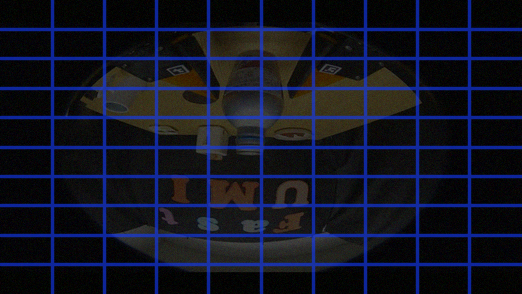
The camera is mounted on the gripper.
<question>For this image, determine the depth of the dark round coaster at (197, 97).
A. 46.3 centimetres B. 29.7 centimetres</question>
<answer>B.</answer>
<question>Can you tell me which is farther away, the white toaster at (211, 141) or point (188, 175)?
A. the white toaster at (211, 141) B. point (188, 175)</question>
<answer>B.</answer>
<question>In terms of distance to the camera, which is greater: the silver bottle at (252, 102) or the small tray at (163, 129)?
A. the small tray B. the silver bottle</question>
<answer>A.</answer>
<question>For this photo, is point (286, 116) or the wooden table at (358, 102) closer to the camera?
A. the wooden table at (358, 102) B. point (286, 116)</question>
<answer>A.</answer>
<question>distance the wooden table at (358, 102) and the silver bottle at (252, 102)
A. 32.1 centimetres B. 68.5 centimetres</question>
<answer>A.</answer>
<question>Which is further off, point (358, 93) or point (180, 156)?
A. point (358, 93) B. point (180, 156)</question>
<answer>B.</answer>
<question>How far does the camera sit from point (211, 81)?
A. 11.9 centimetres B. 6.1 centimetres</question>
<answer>A.</answer>
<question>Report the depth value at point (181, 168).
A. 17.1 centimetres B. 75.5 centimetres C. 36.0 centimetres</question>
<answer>B.</answer>
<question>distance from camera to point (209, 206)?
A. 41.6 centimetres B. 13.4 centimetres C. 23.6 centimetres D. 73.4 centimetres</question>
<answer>D.</answer>
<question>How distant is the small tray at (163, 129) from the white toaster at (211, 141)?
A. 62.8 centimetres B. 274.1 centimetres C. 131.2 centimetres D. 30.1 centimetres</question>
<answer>D.</answer>
